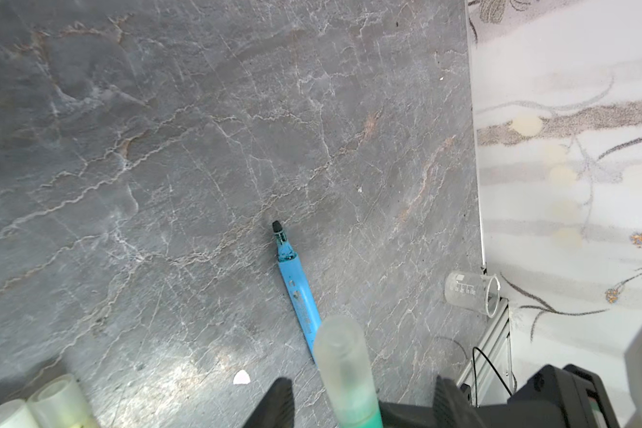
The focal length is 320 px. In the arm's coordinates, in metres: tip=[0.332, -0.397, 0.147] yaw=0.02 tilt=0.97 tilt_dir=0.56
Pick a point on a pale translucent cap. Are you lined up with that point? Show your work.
Pale translucent cap: at (61, 408)
Going straight down, the gripper lands at: (338, 384)
Gap right in the image: about -0.047 m
Gap up in the image: about -0.028 m
Image right, in the arm's axes = (cos(yaw), sin(yaw)) = (cos(0.02), sin(0.02)) = (1.000, 0.020)
Image up, in the arm's axes = (-sin(yaw), cos(yaw)) = (-0.020, 1.000)
Move = gap right * image right + gap up * image up = -0.047 * (1.000, 0.020) + (-0.028) * (-0.020, 1.000) = (-0.046, -0.029) m
New position = tip + move = (0.332, -0.397) + (-0.046, -0.029) = (0.286, -0.426) m
Distance to move = sqrt((-0.046)^2 + (-0.029)^2) = 0.054 m
Lined up (within 0.02 m)? 0.054 >= 0.02, so no
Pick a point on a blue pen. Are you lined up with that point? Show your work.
Blue pen: at (289, 262)
Going straight down, the gripper lands at: (338, 384)
Gap right in the image: about 0.069 m, ignoring height (the point only appears left of the landing spot because of the viewpoint)
Gap up in the image: about 0.014 m
Image right, in the arm's axes = (cos(yaw), sin(yaw)) = (cos(0.02), sin(0.02)) = (1.000, 0.020)
Image up, in the arm's axes = (-sin(yaw), cos(yaw)) = (-0.020, 1.000)
Move = gap right * image right + gap up * image up = 0.069 * (1.000, 0.020) + 0.014 * (-0.020, 1.000) = (0.069, 0.015) m
New position = tip + move = (0.332, -0.397) + (0.069, 0.015) = (0.401, -0.382) m
Distance to move = sqrt(0.069^2 + 0.015^2) = 0.071 m
Lined up (within 0.02 m)? 0.071 >= 0.02, so no
